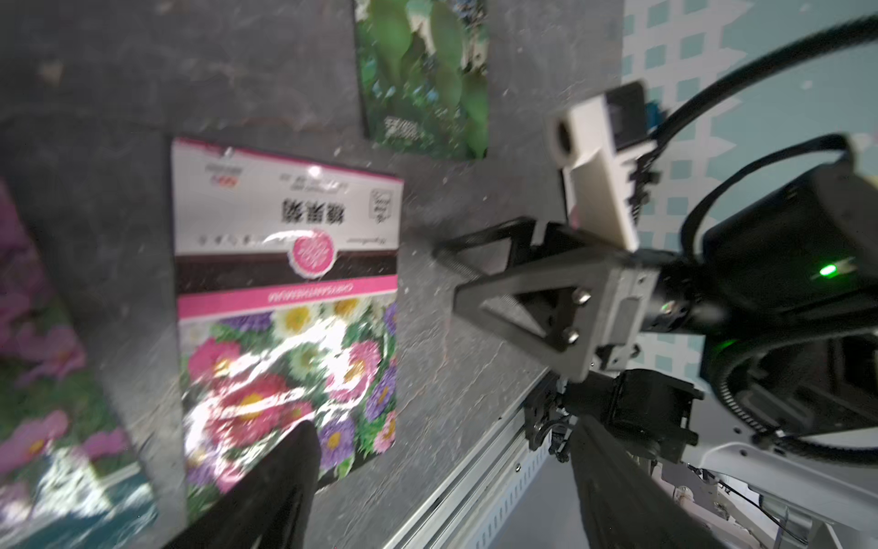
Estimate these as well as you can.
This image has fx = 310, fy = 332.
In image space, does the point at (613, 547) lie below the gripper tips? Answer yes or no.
Yes.
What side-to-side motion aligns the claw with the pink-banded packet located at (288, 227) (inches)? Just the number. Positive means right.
-3.1
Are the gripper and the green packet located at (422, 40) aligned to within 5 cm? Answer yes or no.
No.
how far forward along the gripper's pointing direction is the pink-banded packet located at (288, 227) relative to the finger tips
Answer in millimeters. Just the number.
84
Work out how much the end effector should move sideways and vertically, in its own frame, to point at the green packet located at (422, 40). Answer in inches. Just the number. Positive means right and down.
[-0.5, -4.8]
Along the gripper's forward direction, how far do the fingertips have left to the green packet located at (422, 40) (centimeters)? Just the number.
18.5
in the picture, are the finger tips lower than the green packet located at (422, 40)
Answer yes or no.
Yes.
